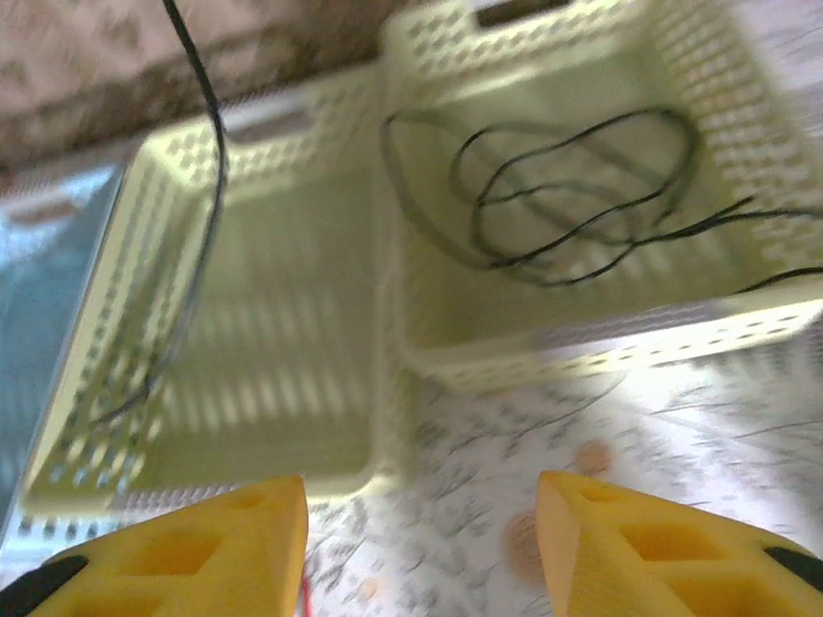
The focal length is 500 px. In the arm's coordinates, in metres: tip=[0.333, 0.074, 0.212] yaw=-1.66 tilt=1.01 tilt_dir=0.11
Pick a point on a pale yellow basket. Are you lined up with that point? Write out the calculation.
Pale yellow basket: pixel (575, 64)
Going straight down, the gripper lands at: (533, 565)
Gap right in the image: about 0.083 m
Gap up in the image: about 0.363 m
Image right, in the arm's axes = (cos(yaw), sin(yaw)) = (cos(-1.66), sin(-1.66)) = (-0.089, -0.996)
Image up, in the arm's axes = (-sin(yaw), cos(yaw)) = (0.996, -0.089)
Move = gap right * image right + gap up * image up = 0.083 * (-0.089, -0.996) + 0.363 * (0.996, -0.089) = (0.354, -0.115) m
Target = tip + move = (0.333, 0.074) + (0.354, -0.115) = (0.687, -0.041) m
Length of the move = sqrt(0.354^2 + (-0.115)^2) = 0.372 m
Lined up (within 0.02 m)? 0.372 >= 0.02, so no
